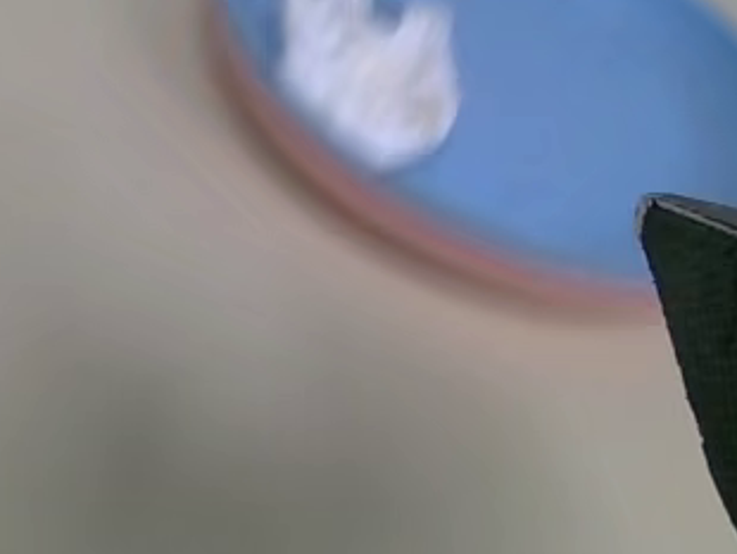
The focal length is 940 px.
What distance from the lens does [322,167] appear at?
24.5cm

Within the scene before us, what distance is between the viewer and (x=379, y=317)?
234 mm

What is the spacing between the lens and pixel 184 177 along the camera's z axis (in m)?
0.247

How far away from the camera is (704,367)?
0.314 ft

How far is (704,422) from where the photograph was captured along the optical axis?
0.319 feet

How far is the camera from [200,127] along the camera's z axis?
0.262 meters

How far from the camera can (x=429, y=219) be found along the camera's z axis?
9.15 inches

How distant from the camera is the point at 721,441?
9.4 centimetres
